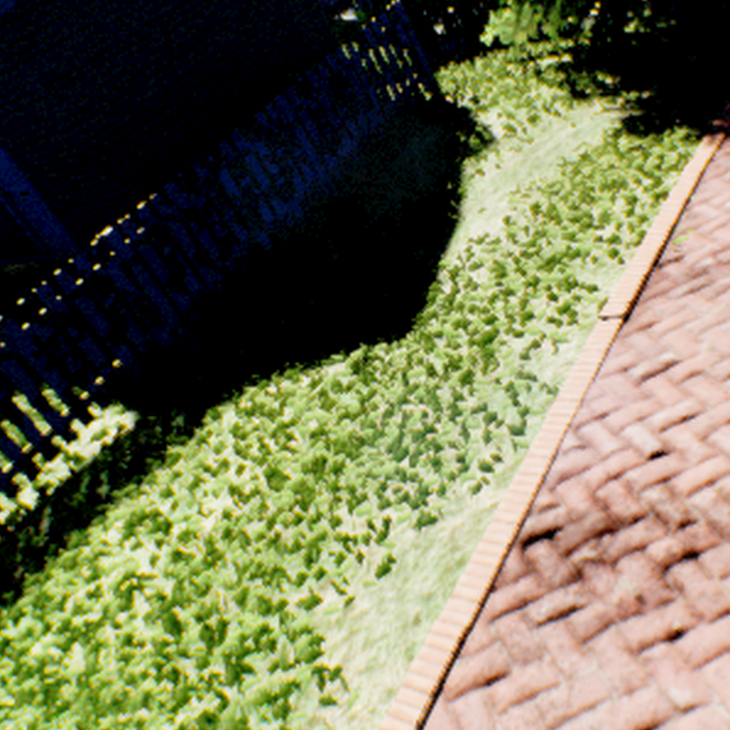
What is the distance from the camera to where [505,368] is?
5678 mm

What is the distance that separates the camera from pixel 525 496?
4443mm

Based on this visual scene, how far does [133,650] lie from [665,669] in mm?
2933

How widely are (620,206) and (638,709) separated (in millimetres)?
4895

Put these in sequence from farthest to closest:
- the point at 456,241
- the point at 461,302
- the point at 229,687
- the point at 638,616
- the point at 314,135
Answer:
1. the point at 314,135
2. the point at 456,241
3. the point at 461,302
4. the point at 229,687
5. the point at 638,616

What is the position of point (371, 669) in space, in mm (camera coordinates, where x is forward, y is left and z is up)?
(4074, -46, -1487)

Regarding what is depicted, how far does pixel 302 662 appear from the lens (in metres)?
4.30

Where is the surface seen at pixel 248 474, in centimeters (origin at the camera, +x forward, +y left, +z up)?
(590, 83, -76)

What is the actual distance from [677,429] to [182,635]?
304cm

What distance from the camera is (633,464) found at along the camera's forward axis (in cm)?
430

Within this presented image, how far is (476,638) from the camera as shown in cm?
392

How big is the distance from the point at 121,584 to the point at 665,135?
6.62m

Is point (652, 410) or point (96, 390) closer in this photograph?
point (652, 410)

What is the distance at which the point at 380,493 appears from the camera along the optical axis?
198 inches

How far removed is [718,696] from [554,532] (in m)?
1.17

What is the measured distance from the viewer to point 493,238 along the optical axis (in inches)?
299

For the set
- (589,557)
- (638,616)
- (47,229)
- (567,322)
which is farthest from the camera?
(47,229)

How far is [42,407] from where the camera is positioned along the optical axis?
22.7ft

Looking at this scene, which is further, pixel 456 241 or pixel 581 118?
pixel 581 118

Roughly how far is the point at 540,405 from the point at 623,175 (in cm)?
352

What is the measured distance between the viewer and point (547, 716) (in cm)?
344

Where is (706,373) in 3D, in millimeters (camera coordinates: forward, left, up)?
(4597, -2046, -35)

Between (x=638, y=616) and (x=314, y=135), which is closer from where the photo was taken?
(x=638, y=616)
